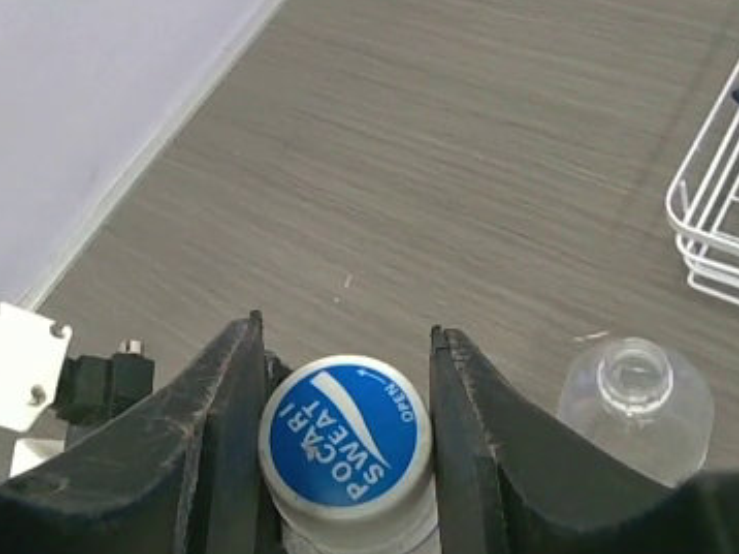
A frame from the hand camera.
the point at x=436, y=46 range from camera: 28.2 inches.
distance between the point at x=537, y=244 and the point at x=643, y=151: 4.3 inches.
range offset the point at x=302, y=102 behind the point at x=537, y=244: 5.3 inches.
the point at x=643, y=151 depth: 23.9 inches.
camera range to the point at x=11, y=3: 25.4 inches.
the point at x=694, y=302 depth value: 21.3 inches.
